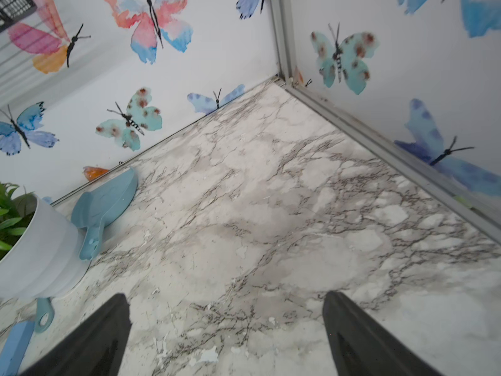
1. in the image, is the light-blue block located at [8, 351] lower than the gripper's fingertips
Yes.
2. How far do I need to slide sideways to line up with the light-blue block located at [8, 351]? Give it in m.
I'd say 0.298 metres to the left.
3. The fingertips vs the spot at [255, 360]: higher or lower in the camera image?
In the camera image, the fingertips appear higher than the spot at [255, 360].
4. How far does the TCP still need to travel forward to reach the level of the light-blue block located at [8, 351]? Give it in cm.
10.1 centimetres in the pointing direction.
